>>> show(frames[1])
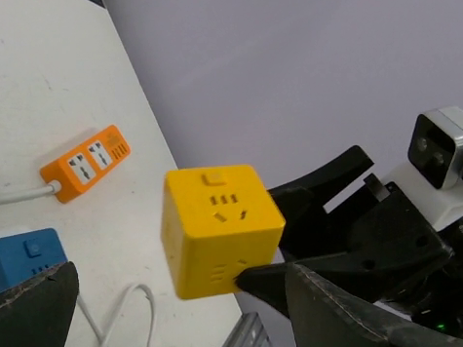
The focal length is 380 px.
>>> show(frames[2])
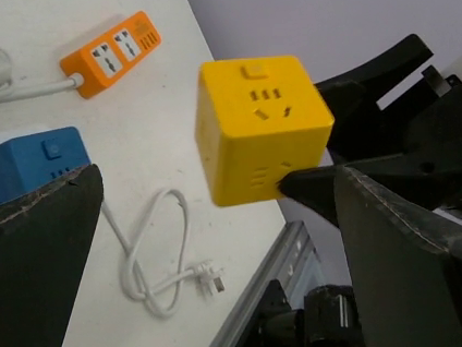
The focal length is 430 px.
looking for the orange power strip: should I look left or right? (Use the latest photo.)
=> left
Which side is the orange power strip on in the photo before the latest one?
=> left
